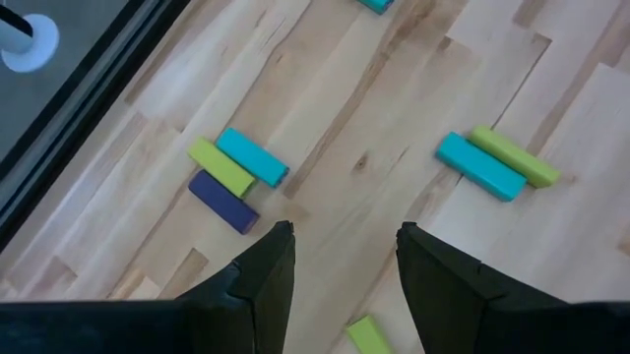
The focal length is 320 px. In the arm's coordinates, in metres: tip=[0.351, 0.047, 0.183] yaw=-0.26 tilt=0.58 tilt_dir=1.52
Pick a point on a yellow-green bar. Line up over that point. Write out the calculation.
Yellow-green bar: pixel (364, 332)
Going straight down, the gripper lands at: (357, 244)
Error right in the picture: about 0.004 m
Error up in the picture: about -0.074 m
Picture right, in the arm's axes = (cos(yaw), sin(yaw)) = (cos(-0.26), sin(-0.26)) = (0.966, -0.257)
Picture up, in the arm's axes = (-sin(yaw), cos(yaw)) = (0.257, 0.966)
Move = error right * picture right + error up * picture up = 0.004 * (0.966, -0.257) + (-0.074) * (0.257, 0.966) = (-0.015, -0.073) m
New position = tip + move = (0.351, 0.047) + (-0.015, -0.073) = (0.336, -0.026) m
Distance to move = sqrt((-0.015)^2 + (-0.073)^2) = 0.075 m
Lined up before moving (within 0.02 m)? 0.075 >= 0.02, so no
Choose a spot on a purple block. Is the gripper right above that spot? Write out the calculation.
Purple block: pixel (207, 188)
Going straight down, the gripper lands at: (357, 244)
Error right in the picture: about -0.146 m
Error up in the picture: about 0.055 m
Picture right, in the arm's axes = (cos(yaw), sin(yaw)) = (cos(-0.26), sin(-0.26)) = (0.966, -0.257)
Picture up, in the arm's axes = (-sin(yaw), cos(yaw)) = (0.257, 0.966)
Move = error right * picture right + error up * picture up = -0.146 * (0.966, -0.257) + 0.055 * (0.257, 0.966) = (-0.127, 0.091) m
New position = tip + move = (0.351, 0.047) + (-0.127, 0.091) = (0.224, 0.138) m
Distance to move = sqrt((-0.127)^2 + 0.091^2) = 0.156 m
Lined up (within 0.02 m)? 0.156 >= 0.02, so no
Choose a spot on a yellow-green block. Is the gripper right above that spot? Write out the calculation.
Yellow-green block: pixel (541, 175)
Going straight down, the gripper lands at: (357, 244)
Error right in the picture: about 0.152 m
Error up in the picture: about 0.055 m
Picture right, in the arm's axes = (cos(yaw), sin(yaw)) = (cos(-0.26), sin(-0.26)) = (0.966, -0.257)
Picture up, in the arm's axes = (-sin(yaw), cos(yaw)) = (0.257, 0.966)
Move = error right * picture right + error up * picture up = 0.152 * (0.966, -0.257) + 0.055 * (0.257, 0.966) = (0.161, 0.014) m
New position = tip + move = (0.351, 0.047) + (0.161, 0.014) = (0.512, 0.061) m
Distance to move = sqrt(0.161^2 + 0.014^2) = 0.162 m
Lined up (within 0.02 m)? 0.162 >= 0.02, so no
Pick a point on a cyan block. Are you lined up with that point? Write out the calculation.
Cyan block: pixel (484, 170)
Going straight down, the gripper lands at: (357, 244)
Error right in the picture: about 0.111 m
Error up in the picture: about 0.063 m
Picture right, in the arm's axes = (cos(yaw), sin(yaw)) = (cos(-0.26), sin(-0.26)) = (0.966, -0.257)
Picture up, in the arm's axes = (-sin(yaw), cos(yaw)) = (0.257, 0.966)
Move = error right * picture right + error up * picture up = 0.111 * (0.966, -0.257) + 0.063 * (0.257, 0.966) = (0.123, 0.032) m
New position = tip + move = (0.351, 0.047) + (0.123, 0.032) = (0.474, 0.079) m
Distance to move = sqrt(0.123^2 + 0.032^2) = 0.127 m
Lined up (within 0.02 m)? 0.127 >= 0.02, so no
